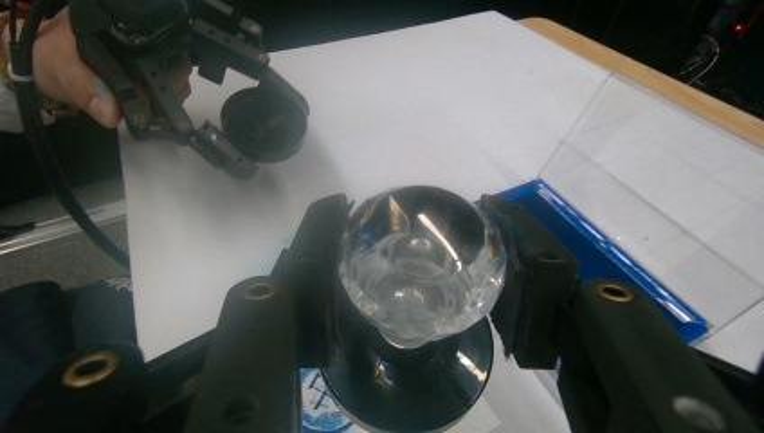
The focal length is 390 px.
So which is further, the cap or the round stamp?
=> cap
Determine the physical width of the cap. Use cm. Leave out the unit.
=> 5.4
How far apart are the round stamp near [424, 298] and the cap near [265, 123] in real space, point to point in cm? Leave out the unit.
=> 19.7
